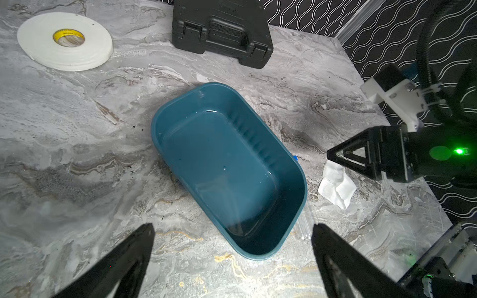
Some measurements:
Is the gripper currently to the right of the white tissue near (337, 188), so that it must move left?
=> No.
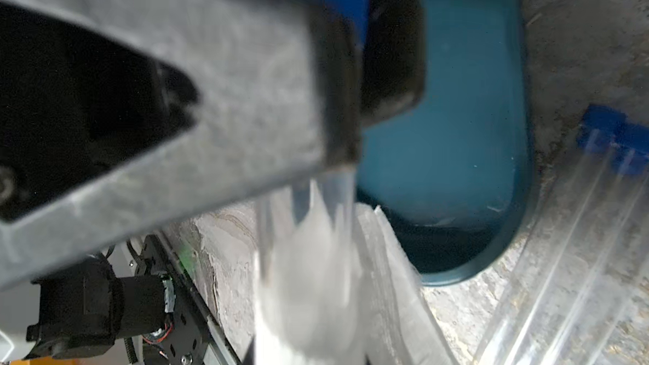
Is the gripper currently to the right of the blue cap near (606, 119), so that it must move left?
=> No.
